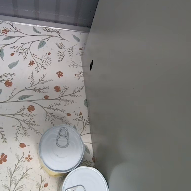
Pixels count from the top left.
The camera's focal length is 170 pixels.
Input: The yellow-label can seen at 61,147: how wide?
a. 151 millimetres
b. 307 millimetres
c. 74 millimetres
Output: c.
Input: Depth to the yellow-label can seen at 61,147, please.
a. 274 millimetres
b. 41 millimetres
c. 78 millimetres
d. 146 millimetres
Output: a.
